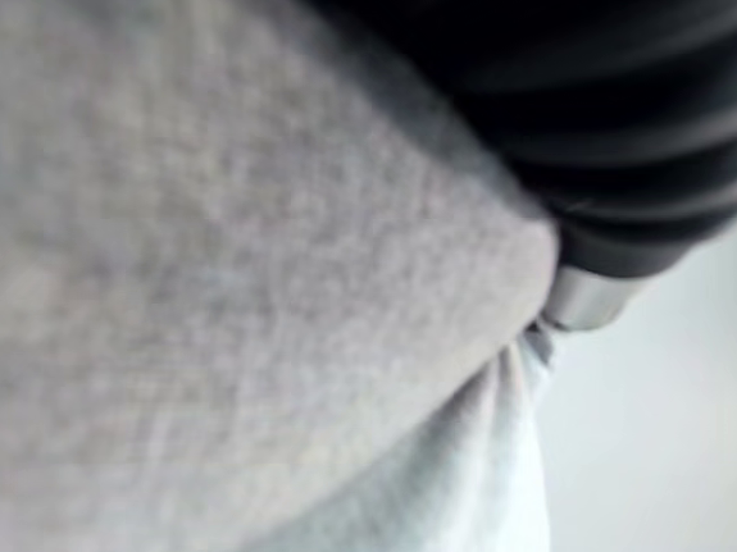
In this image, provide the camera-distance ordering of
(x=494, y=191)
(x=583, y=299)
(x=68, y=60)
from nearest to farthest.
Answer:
1. (x=68, y=60)
2. (x=494, y=191)
3. (x=583, y=299)

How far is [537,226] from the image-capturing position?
2.62 inches

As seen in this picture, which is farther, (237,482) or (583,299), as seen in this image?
(583,299)

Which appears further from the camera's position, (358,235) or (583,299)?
(583,299)

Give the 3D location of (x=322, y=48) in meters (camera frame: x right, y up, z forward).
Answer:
(-0.006, 0.027, 0.048)

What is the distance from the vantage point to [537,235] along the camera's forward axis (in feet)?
0.220

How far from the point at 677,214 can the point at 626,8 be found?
3.3 centimetres

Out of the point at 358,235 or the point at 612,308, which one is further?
the point at 612,308

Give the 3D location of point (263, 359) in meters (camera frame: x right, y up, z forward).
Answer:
(-0.014, -0.011, 0.050)

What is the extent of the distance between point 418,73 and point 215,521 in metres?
0.063

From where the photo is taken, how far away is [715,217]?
0.059 m

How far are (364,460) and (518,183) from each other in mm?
51

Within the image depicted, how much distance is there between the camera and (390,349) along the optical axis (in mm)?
61

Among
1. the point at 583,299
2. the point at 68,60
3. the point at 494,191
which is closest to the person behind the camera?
the point at 68,60

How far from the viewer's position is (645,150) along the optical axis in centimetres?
5.1

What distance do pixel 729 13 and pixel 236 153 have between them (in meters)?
0.054

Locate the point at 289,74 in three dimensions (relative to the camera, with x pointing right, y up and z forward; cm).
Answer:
(-0.9, 2.4, 4.7)

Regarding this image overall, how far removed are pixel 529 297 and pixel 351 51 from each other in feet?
0.165

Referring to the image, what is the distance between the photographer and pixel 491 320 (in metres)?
0.067

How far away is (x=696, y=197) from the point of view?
2.14 inches

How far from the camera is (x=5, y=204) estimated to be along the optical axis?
3.9 cm

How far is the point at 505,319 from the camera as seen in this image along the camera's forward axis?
0.069 meters
